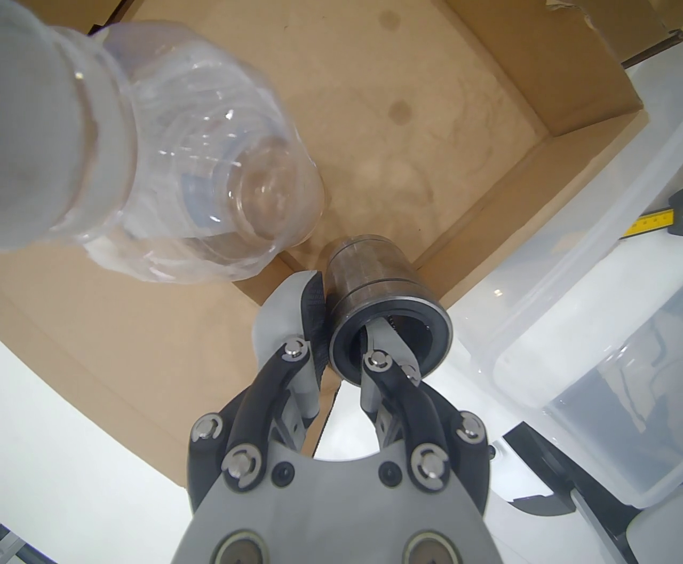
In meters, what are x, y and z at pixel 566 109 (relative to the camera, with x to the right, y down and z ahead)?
(0.143, -0.115, 0.145)

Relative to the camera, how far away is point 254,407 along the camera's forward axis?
0.075 metres

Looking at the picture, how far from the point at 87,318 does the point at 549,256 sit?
0.366 m

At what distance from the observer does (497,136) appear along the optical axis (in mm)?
172

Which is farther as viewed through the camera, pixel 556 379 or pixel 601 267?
pixel 556 379

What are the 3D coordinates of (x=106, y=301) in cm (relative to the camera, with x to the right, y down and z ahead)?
(-16.3, 0.6, 17.3)

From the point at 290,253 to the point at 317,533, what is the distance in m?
0.172

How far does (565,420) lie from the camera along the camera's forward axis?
0.729 ft

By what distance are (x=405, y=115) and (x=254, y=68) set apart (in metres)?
0.107

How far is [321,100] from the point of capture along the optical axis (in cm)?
17.0

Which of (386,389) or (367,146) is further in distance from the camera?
(367,146)

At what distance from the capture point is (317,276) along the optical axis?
125 millimetres

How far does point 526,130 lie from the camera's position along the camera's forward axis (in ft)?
0.556

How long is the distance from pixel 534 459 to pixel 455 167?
917mm

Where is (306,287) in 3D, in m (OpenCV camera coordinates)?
(-0.014, -0.003, 0.118)

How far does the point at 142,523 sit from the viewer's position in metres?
0.305

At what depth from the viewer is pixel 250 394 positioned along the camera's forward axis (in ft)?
0.261

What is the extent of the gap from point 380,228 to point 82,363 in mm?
295

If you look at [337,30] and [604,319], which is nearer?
[337,30]

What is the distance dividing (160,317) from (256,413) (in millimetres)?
134

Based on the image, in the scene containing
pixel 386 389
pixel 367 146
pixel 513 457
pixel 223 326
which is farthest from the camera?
pixel 513 457

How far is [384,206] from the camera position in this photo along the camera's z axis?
0.188 metres

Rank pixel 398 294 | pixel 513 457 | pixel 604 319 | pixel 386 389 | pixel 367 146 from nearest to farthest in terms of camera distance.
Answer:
pixel 386 389 < pixel 398 294 < pixel 367 146 < pixel 604 319 < pixel 513 457
